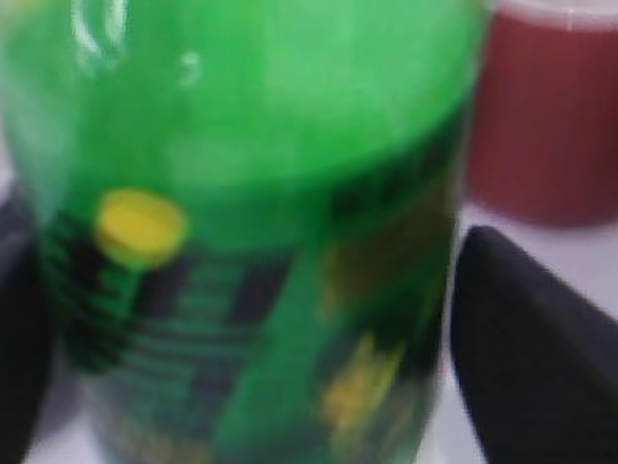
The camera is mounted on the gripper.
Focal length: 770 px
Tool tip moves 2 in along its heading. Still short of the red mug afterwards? Yes.
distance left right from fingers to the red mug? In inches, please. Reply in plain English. Just about 3.3 in right.
